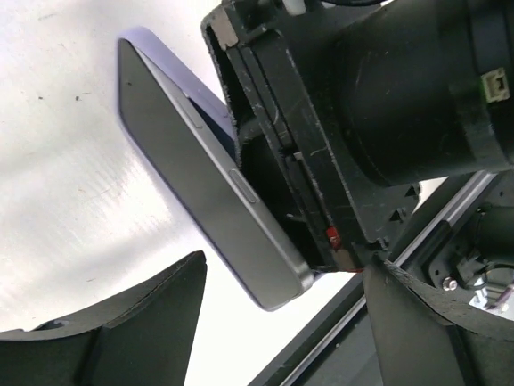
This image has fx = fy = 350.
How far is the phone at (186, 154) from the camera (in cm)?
17.0
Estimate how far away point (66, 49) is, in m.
0.20
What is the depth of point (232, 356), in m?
0.25
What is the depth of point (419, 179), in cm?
11.0
